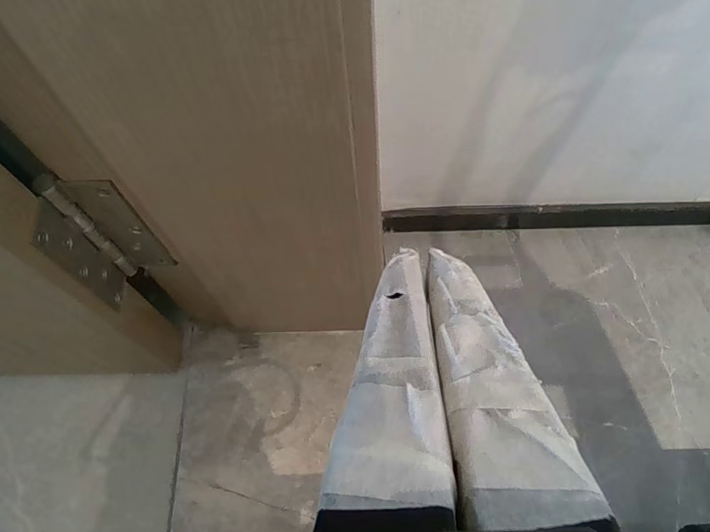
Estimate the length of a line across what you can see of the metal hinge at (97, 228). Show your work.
Actual size ≈ 7.6 cm
Edge pixels: (56, 262), (127, 204)
Size in pixels = √((127 - 56)² + (262 - 204)²) = 92 px
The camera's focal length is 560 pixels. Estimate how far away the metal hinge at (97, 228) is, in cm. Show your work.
Distance = focal length · actual size / size in pixels = 560 · 7.6 / 92 = 46.3 cm
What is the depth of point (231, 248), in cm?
51.8
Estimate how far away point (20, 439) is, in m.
0.69
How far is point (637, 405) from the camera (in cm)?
69.3
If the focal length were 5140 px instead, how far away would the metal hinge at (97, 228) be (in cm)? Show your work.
Distance = focal length · actual size / size in pixels = 5140 · 7.6 / 92 = 424.6 cm
